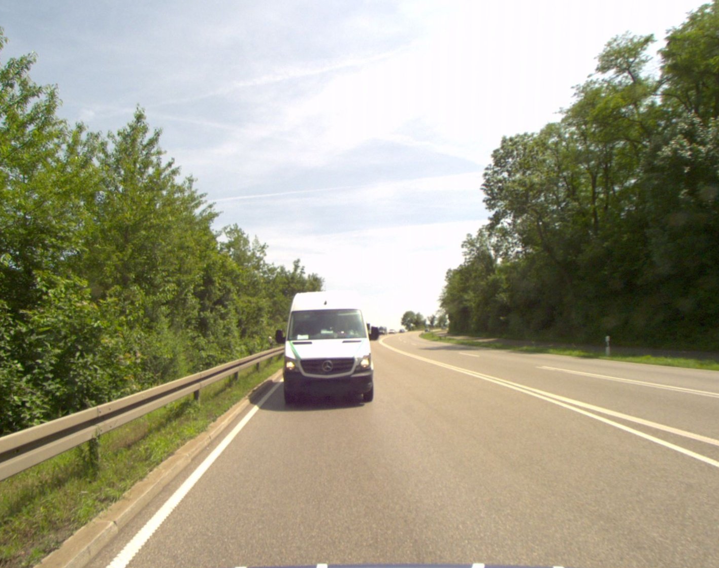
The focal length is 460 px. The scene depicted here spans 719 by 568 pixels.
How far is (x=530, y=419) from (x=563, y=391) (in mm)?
3885

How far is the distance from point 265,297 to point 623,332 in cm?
2460

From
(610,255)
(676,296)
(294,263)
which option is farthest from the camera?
(294,263)

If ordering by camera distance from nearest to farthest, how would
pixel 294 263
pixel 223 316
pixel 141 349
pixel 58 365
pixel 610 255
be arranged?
pixel 58 365 < pixel 141 349 < pixel 223 316 < pixel 610 255 < pixel 294 263

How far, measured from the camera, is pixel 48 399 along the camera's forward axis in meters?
6.93

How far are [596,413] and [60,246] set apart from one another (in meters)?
10.6

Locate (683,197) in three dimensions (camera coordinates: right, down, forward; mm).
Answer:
(15496, -4012, 24418)

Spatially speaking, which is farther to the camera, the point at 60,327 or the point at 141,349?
the point at 141,349

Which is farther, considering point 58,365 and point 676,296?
point 676,296

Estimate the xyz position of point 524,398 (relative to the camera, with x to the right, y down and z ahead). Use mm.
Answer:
(3614, 2602, 10447)

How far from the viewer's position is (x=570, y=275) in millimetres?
42105

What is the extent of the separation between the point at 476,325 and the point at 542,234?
3237 centimetres

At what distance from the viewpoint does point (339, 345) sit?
10163 millimetres

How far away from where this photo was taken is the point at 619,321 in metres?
34.0

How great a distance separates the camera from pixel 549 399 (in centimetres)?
1035

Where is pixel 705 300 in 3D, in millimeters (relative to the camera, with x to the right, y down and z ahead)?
(18894, 1112, 27315)

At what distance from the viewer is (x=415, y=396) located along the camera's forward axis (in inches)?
442

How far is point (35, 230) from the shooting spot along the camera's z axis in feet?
27.6

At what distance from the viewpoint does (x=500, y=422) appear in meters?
8.00

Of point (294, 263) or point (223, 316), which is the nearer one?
point (223, 316)

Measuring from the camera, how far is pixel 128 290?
1145 centimetres

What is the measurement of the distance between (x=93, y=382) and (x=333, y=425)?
423 cm

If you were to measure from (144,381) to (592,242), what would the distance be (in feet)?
132
